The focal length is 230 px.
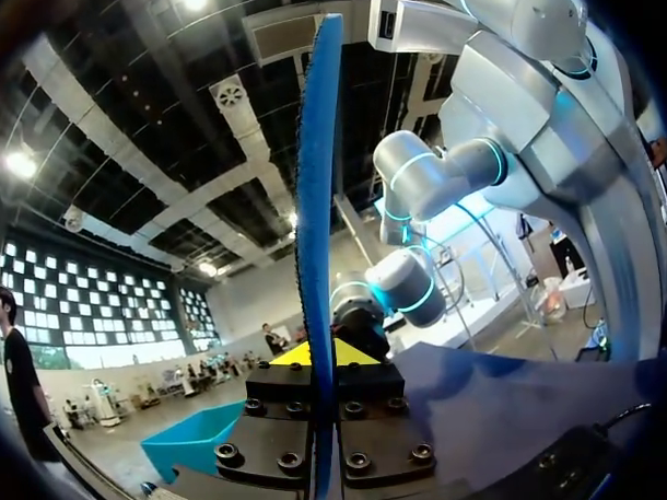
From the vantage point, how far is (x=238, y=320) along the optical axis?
7.700 metres

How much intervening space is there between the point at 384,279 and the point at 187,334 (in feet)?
29.012

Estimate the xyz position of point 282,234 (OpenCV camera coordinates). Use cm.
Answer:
(-190.1, -57.5, 851.6)

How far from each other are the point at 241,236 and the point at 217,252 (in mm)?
1339

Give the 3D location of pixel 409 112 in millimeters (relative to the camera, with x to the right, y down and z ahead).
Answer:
(2223, -3975, 5578)

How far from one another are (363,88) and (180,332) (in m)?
9.732

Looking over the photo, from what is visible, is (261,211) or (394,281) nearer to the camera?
(394,281)

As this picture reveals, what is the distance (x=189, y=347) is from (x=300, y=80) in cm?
903.3

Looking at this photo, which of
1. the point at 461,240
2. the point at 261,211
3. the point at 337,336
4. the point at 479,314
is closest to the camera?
the point at 337,336

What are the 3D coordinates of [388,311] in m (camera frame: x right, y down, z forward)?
(0.121, 0.133, 0.484)

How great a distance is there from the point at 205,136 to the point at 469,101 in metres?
5.891

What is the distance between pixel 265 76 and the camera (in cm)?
390.3

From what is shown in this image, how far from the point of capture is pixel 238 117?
4.443m

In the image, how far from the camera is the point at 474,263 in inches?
123.38

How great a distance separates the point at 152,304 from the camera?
20.512 feet

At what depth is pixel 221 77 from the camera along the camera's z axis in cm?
347.7

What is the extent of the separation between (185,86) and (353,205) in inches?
268.80

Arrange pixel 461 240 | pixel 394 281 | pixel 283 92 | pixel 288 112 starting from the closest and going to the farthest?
pixel 394 281 → pixel 461 240 → pixel 283 92 → pixel 288 112

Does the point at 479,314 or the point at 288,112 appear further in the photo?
the point at 288,112

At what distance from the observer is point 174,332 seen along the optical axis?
6.731 metres

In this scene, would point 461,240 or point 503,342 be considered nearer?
point 503,342

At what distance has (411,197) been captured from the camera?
40.8 cm

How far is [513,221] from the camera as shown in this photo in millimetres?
2475
